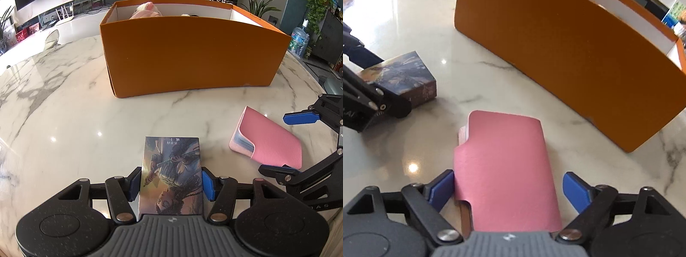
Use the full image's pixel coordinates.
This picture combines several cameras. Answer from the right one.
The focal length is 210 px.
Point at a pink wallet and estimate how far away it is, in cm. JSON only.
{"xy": [505, 166], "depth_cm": 13.3}
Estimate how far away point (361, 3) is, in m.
0.273
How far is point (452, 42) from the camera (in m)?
0.250
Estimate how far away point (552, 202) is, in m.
0.129
